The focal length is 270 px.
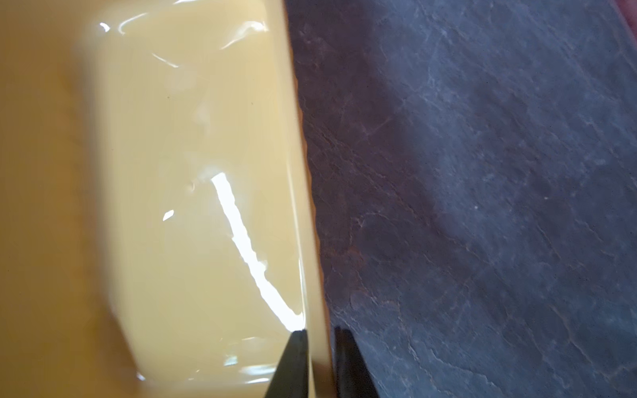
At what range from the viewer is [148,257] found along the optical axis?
0.530ft

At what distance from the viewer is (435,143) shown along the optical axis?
0.674 feet

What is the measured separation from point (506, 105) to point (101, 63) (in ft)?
0.947

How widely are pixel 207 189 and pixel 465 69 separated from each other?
0.685 ft

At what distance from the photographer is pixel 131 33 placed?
162 millimetres

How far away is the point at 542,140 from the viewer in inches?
8.59

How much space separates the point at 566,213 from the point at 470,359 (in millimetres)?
137

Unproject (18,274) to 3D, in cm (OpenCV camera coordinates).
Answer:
(-14.6, 3.4, 13.1)

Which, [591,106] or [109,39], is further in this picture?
[591,106]

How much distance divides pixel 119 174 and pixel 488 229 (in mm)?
262

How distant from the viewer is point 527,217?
0.216 m

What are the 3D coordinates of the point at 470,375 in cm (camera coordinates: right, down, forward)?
(11.8, 12.8, 21.0)

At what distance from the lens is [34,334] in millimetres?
132

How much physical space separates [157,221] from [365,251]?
0.139 m

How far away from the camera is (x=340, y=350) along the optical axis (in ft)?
0.266

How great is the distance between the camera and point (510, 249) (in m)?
0.214

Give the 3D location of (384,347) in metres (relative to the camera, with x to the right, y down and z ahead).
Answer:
(0.049, 0.103, 0.200)

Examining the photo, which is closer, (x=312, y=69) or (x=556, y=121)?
(x=312, y=69)

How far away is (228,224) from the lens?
165 millimetres

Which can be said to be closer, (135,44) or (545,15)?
(135,44)

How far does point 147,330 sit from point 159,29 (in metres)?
0.170
